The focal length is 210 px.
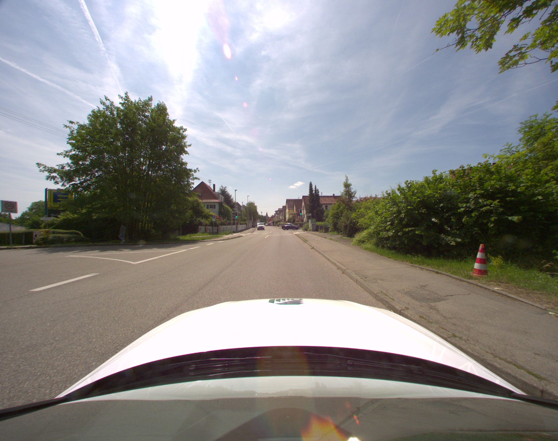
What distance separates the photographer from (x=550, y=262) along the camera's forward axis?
563cm

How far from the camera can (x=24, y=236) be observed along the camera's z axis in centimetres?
1841

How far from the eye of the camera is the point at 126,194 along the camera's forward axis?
814 inches

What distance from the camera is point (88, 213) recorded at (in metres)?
20.3

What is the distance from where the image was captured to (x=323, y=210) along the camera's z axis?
7044cm

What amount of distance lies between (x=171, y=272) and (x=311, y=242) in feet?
31.0

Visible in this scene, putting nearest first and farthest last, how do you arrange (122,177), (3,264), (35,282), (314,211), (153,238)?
(35,282)
(3,264)
(122,177)
(153,238)
(314,211)

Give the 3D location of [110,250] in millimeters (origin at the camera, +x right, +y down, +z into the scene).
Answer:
(-10494, 1906, 12728)

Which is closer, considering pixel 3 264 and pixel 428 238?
pixel 428 238

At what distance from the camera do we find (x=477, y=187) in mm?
6916

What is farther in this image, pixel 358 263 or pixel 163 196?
pixel 163 196

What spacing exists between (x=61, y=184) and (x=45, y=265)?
48.0 feet

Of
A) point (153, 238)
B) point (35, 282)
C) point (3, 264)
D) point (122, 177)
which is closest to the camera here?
point (35, 282)

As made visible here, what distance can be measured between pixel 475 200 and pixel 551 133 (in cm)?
288

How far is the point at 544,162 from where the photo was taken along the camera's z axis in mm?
8124

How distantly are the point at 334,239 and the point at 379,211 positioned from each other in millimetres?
6567

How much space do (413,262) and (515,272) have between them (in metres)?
2.17

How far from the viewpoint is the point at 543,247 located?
6002mm

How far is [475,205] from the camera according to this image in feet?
21.5

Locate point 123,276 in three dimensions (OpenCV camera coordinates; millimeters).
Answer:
(-4812, 1708, 6304)

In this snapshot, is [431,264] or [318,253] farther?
[318,253]

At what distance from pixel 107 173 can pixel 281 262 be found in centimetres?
2173

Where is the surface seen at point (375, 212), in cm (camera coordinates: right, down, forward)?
(457, -33, 1030)
